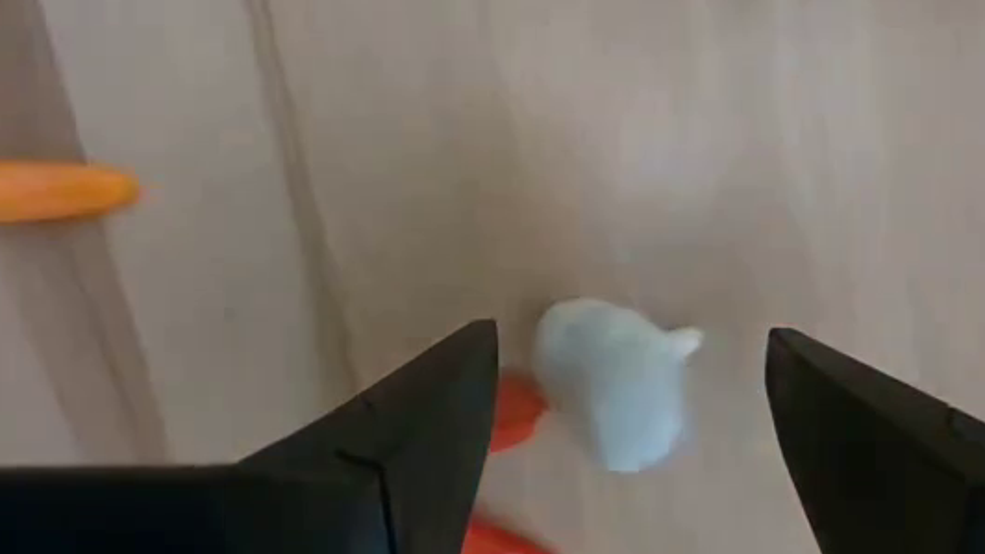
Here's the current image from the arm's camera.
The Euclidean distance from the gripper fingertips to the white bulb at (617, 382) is 2.1 cm.
